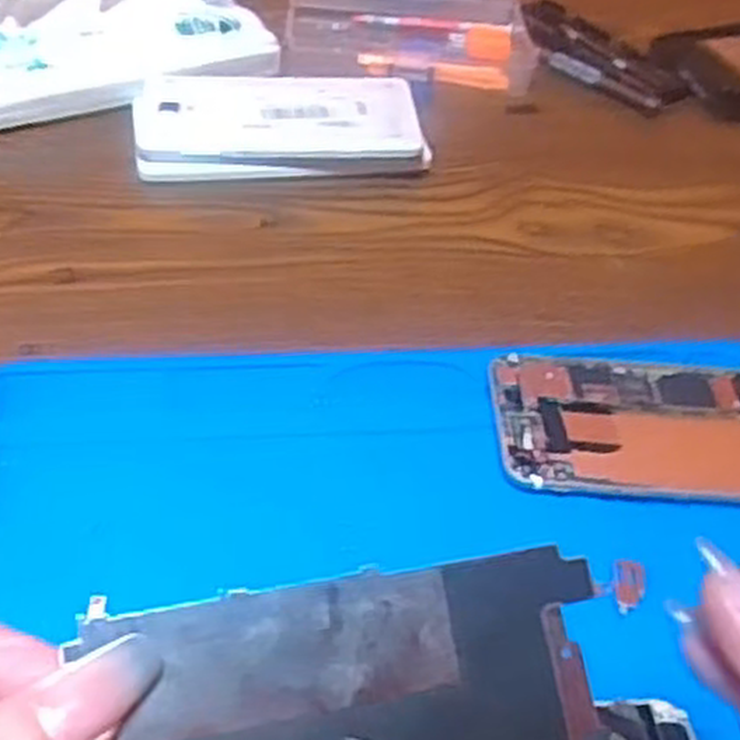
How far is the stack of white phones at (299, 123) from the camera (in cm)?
51.8
